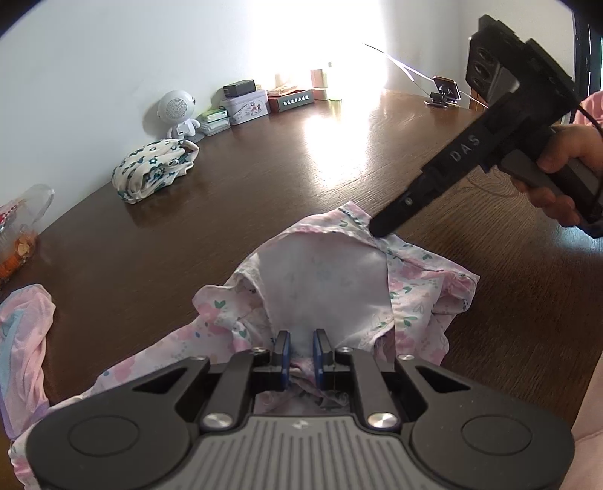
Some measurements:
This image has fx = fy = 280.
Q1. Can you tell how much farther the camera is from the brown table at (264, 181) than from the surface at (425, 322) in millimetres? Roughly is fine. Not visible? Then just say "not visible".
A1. 192 mm.

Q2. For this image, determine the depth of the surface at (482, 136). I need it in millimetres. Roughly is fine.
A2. 122 mm.

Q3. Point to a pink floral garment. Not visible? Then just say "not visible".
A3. (331, 286)

